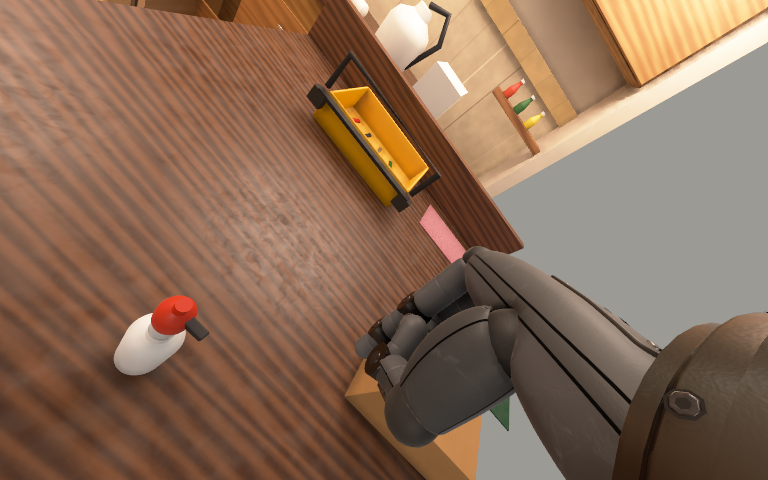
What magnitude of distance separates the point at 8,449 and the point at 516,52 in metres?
2.76

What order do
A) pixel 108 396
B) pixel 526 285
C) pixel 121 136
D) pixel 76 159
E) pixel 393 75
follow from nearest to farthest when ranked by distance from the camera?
pixel 526 285
pixel 108 396
pixel 76 159
pixel 121 136
pixel 393 75

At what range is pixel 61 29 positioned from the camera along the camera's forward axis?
0.60 m

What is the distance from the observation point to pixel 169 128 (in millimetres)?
669

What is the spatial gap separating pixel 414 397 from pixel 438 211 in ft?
4.93

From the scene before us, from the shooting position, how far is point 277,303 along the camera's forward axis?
66.6cm

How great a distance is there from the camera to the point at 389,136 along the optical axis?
135.6cm

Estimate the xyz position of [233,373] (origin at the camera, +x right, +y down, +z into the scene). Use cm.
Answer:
(-29.7, 26.3, 54.3)

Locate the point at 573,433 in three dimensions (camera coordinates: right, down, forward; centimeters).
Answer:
(3.5, 3.5, 5.0)

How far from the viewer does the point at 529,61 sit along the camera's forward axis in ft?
6.64

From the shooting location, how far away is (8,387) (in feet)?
1.19

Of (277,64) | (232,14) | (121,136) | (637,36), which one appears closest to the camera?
(121,136)

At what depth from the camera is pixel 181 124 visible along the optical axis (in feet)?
2.28

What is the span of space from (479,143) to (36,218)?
261.7 centimetres

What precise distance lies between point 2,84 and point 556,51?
105.03 inches

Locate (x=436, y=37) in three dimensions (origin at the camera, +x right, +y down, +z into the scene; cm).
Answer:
(42.2, -162.9, 221.4)

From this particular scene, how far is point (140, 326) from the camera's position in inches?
14.38

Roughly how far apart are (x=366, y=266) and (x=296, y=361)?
0.39 m

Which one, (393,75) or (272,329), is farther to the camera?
(393,75)

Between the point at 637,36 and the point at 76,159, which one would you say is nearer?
the point at 76,159

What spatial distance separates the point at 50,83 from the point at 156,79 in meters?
0.20

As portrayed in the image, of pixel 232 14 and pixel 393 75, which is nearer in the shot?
pixel 393 75

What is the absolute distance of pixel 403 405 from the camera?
8.3cm
